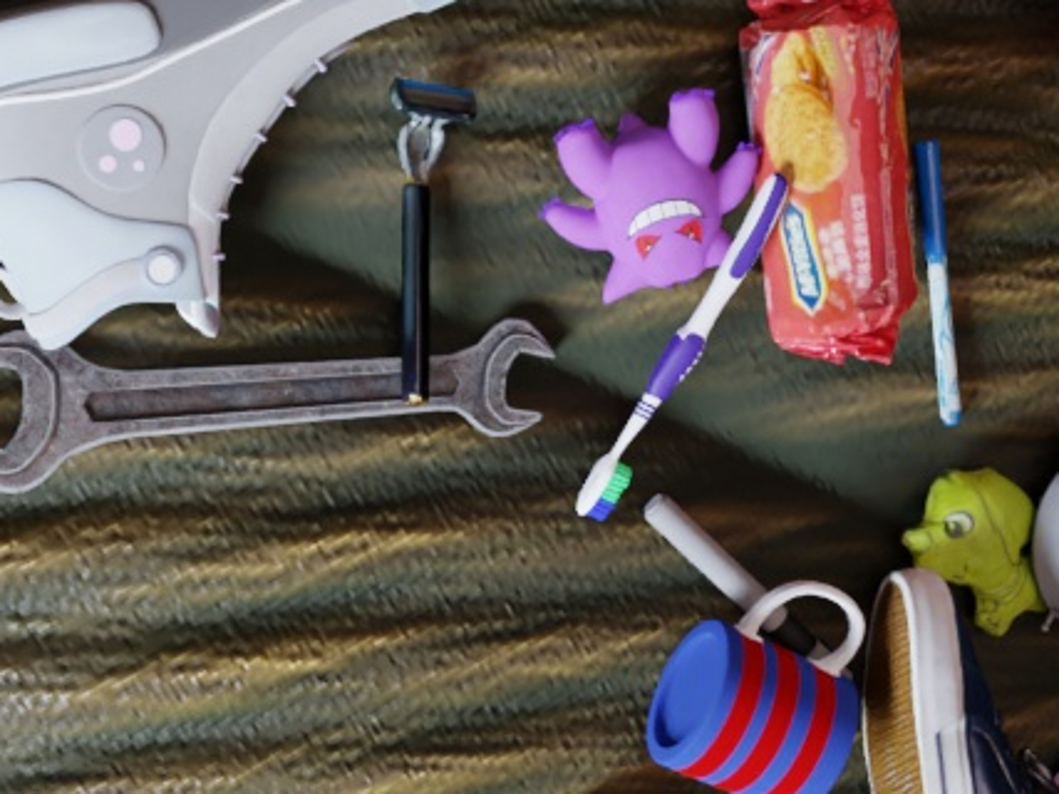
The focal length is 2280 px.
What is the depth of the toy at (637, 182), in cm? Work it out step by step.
Opposite edges: (543, 219), (758, 156)
Actual size ≈ 10.4 cm
Size in pixels = √((758 - 543)² + (219 - 156)²) = 224 px
Distance from the camera = focal length · actual size / size in pixels = 2280 · 10.4 / 224 = 105.9 cm
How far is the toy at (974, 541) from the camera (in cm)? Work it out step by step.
Opposite edges: (986, 466), (987, 633)
Actual size ≈ 8.5 cm
Size in pixels = √((987 - 986)² + (633 - 466)²) = 167 px
Distance from the camera = focal length · actual size / size in pixels = 2280 · 8.5 / 167 = 116.0 cm
